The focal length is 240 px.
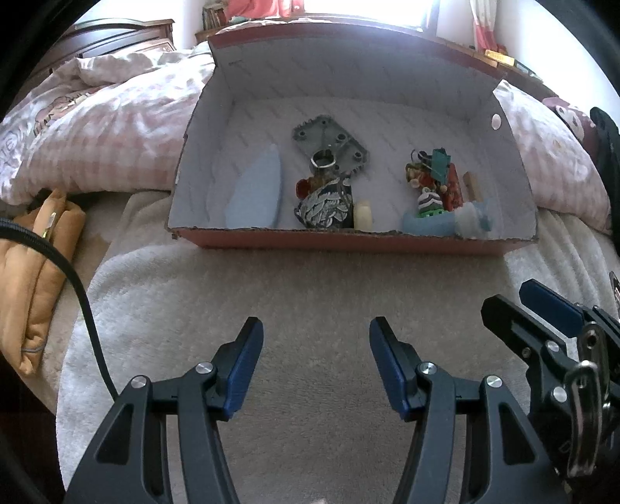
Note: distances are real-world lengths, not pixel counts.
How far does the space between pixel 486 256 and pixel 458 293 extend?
0.168 feet

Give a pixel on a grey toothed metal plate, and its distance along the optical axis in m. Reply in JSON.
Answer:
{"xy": [329, 139], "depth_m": 0.187}

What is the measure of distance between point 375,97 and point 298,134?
0.10 m

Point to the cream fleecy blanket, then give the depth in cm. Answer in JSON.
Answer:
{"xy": [310, 295], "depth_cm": 15.2}

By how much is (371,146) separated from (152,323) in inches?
8.99

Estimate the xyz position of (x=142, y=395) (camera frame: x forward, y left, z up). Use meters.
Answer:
(0.053, 0.057, -0.045)

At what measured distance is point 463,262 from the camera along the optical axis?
16.8 centimetres

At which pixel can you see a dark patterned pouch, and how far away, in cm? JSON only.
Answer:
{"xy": [325, 209], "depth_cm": 14.0}

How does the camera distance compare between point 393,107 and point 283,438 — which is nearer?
point 283,438

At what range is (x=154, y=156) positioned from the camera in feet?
0.60

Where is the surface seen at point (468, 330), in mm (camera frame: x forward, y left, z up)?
(135, -106, -49)

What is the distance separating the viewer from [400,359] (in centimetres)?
8.2

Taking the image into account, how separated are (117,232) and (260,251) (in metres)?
0.17

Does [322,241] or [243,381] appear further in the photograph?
[322,241]

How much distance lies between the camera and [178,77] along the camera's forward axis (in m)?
0.22

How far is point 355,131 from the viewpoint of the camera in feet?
0.64

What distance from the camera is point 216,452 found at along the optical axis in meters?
0.04

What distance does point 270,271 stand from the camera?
16.2cm

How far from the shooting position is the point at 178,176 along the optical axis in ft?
0.45

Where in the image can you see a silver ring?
[323, 161]

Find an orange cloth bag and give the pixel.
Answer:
[35, 271]

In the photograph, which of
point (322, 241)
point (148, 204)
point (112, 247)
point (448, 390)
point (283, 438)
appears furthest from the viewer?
point (148, 204)
